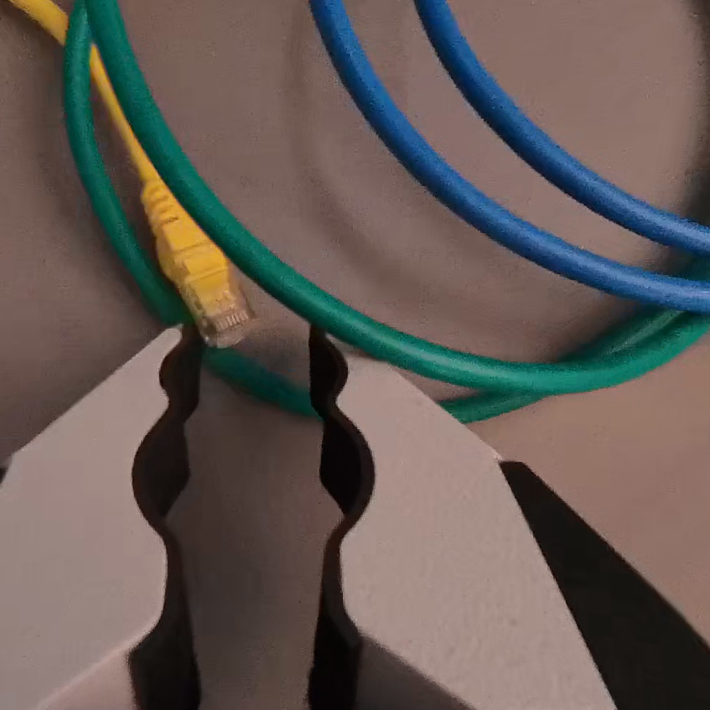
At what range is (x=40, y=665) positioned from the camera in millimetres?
63

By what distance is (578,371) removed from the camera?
0.467 feet

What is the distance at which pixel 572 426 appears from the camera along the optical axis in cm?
16.9

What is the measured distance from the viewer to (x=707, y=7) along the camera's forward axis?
0.189 meters

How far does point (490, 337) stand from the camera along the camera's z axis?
17.0 cm

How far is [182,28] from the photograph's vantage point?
0.172 metres

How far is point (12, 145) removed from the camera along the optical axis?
0.162m

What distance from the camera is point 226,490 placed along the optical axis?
157mm
